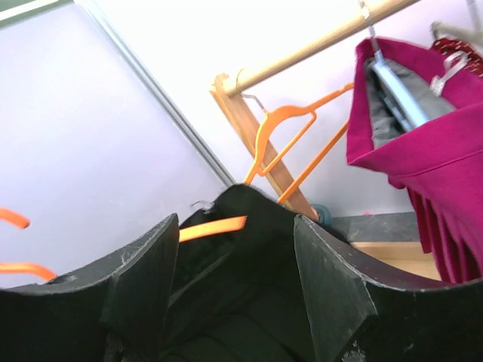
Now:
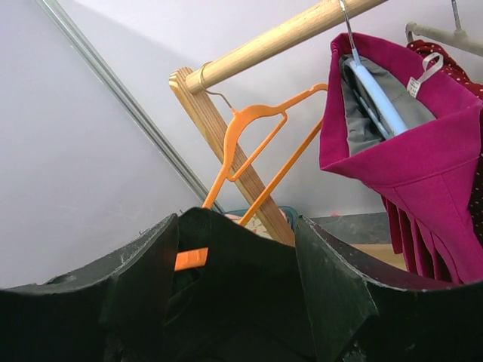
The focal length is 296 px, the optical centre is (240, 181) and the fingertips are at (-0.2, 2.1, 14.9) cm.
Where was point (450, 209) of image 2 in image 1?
[472, 192]
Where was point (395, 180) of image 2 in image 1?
[417, 168]
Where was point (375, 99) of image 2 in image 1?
[399, 98]
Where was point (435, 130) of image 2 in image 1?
[454, 120]
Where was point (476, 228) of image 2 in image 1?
out of view
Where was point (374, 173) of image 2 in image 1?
[397, 163]
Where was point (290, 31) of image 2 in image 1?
[317, 38]
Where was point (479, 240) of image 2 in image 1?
out of view
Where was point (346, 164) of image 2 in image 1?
[370, 158]
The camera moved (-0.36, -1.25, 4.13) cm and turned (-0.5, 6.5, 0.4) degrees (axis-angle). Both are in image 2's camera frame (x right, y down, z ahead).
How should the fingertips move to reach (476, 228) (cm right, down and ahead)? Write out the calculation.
In image 1: out of view, so can't triangulate
Depth ≈ 22.2 cm
Right of the camera ≈ 18.0 cm
Down from the camera ≈ 3.6 cm
From the fingertips = (right, down, depth) - fingertips = (18.0, 3.6, 22.2) - (-0.2, 2.1, 14.9) = (18.2, 1.5, 7.3) cm
If I closed now, would that point be between the fingertips? no
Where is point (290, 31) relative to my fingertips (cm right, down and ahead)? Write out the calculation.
In image 1: (317, 38)
Lens distortion: small, but the point shifts too little to triangulate reliably
Depth ≈ 32.0 cm
Right of the camera ≈ 5.5 cm
Down from the camera ≈ -16.4 cm
From the fingertips = (right, down, depth) - fingertips = (5.5, -16.4, 32.0) - (-0.2, 2.1, 14.9) = (5.7, -18.5, 17.1) cm
If I closed now, would that point be between the fingertips? no
